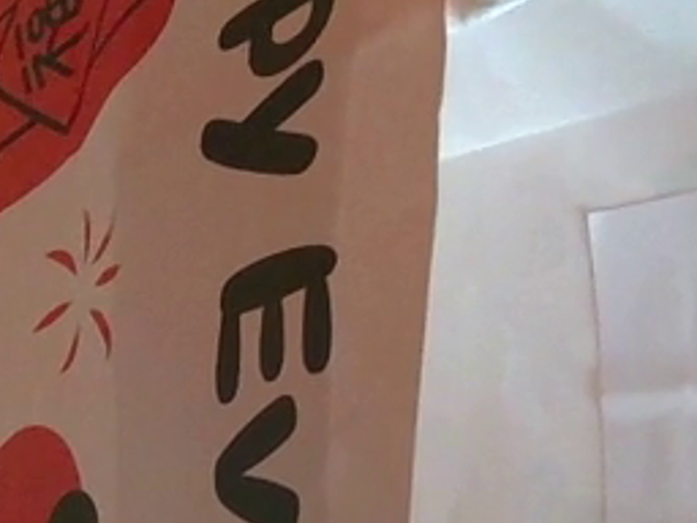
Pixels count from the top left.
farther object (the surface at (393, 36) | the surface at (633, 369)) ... The surface at (633, 369)
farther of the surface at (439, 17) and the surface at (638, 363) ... The surface at (638, 363)
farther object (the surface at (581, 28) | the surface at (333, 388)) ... The surface at (581, 28)
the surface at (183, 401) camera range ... 0.106 metres
